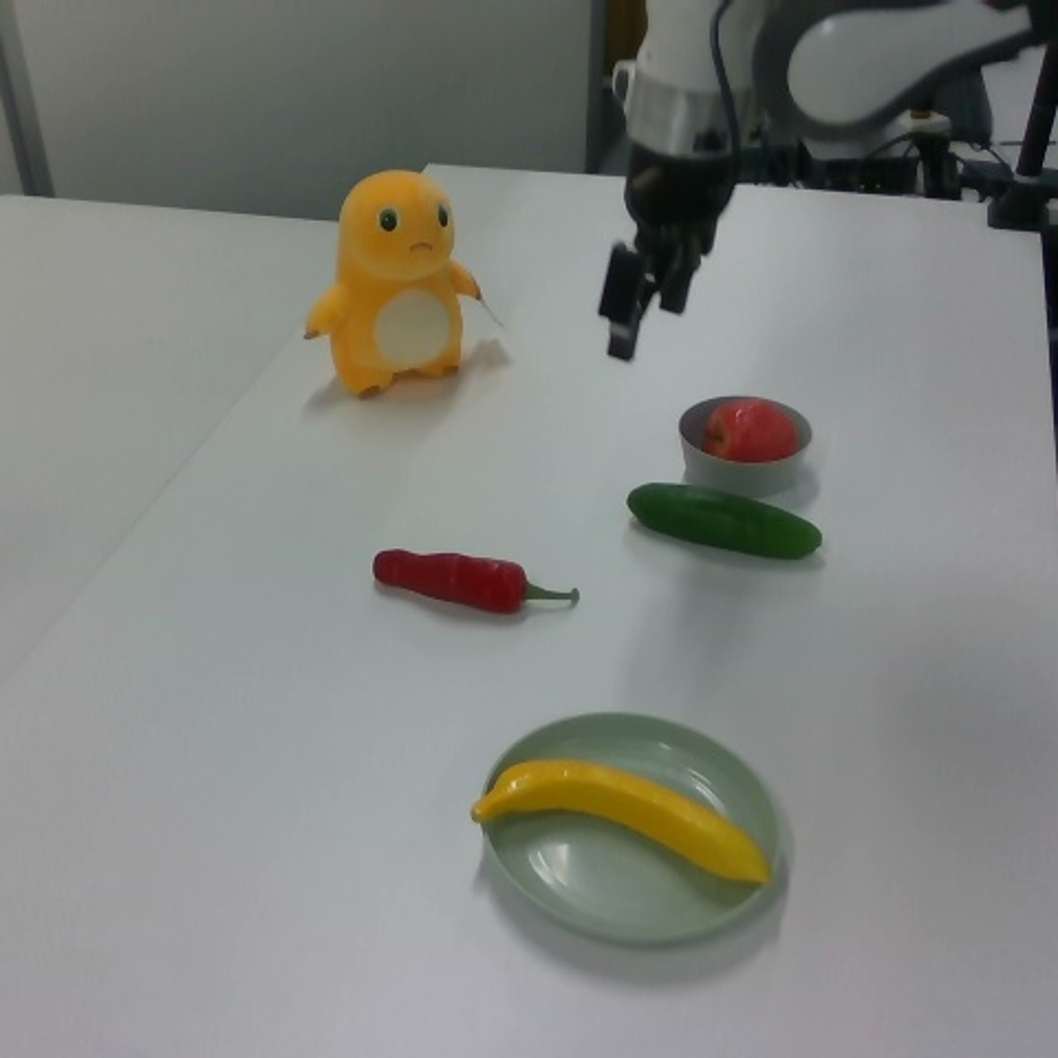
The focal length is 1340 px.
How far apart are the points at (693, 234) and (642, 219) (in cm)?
5.7
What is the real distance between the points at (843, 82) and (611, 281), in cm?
23.5
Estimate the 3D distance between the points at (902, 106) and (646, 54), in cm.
18.8
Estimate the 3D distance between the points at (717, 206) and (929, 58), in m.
0.214
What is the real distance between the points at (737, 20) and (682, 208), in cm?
13.8
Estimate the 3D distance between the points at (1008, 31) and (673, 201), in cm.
25.1
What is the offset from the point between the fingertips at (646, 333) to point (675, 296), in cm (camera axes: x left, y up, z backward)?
-2.7, 3.3, -1.7
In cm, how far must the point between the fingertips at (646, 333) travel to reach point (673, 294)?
4.7
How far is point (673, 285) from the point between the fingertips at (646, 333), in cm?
5.0
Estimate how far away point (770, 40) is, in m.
0.820
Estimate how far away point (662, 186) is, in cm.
97.2
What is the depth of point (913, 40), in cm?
78.6
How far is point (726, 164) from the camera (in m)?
0.968
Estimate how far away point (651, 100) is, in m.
0.937
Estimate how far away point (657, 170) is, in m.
0.973
